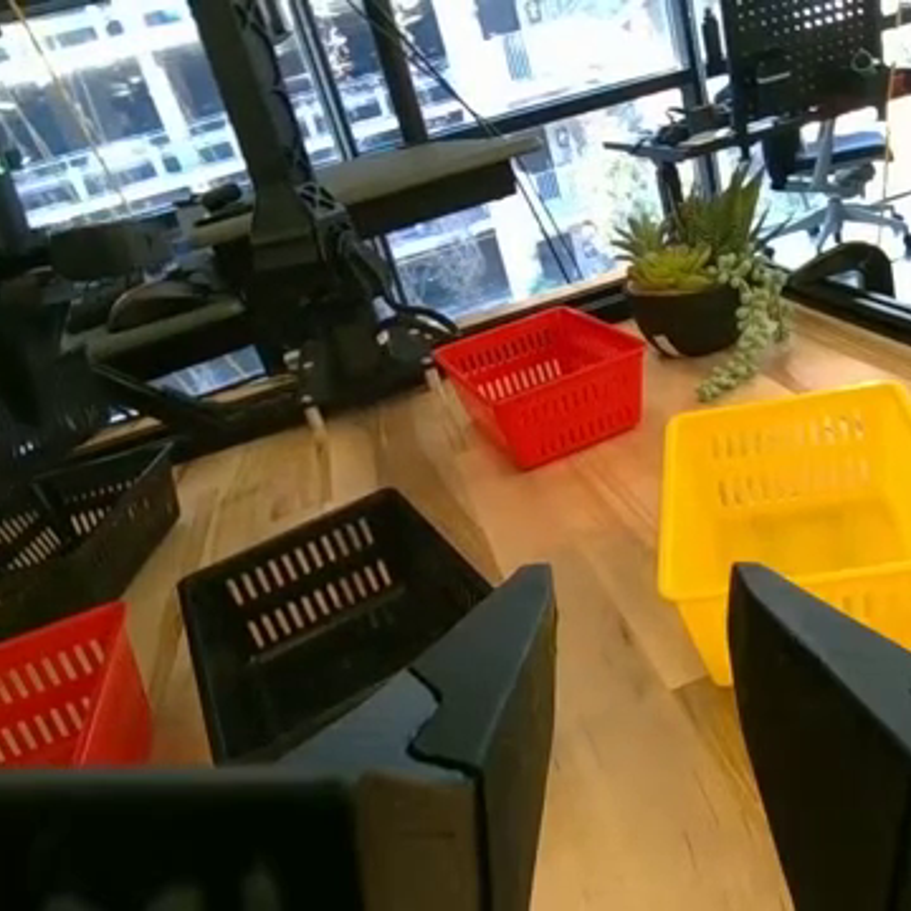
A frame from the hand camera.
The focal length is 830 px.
If you read the photo like a line of Hebrew text, does the yellow basket at (813, 489) come after or before the middle?
[1] after
[2] before
=> [2] before
Which way should the yellow basket at (813, 489) be pushed to move it toward the middle of the photo, right or left?
[1] right
[2] left
=> [2] left
